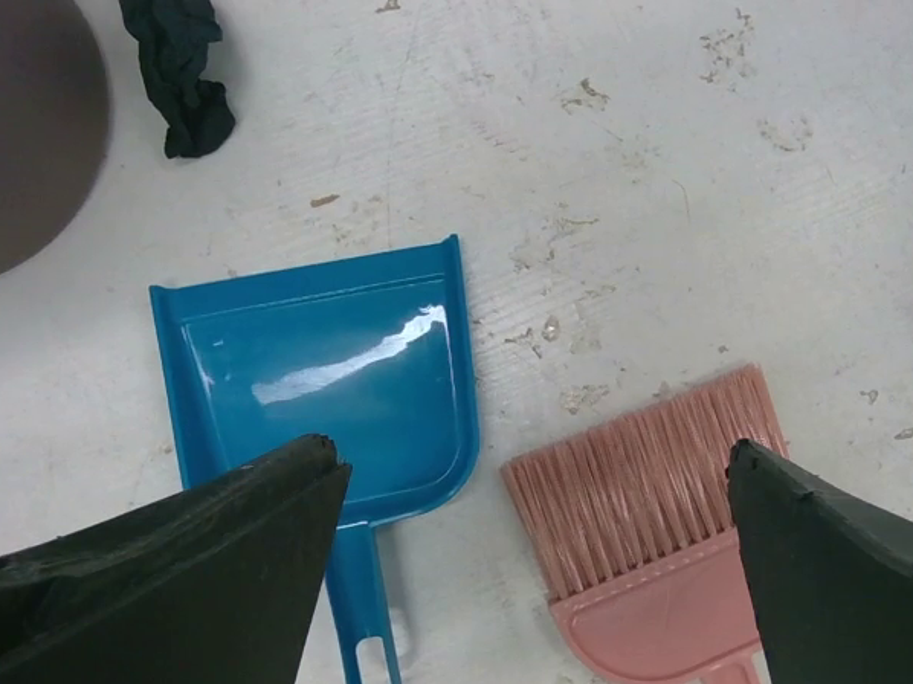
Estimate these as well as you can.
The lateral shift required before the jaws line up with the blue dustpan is 0.095 m to the left.
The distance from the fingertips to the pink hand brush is 0.143 m.
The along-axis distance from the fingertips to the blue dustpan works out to 0.104 m.
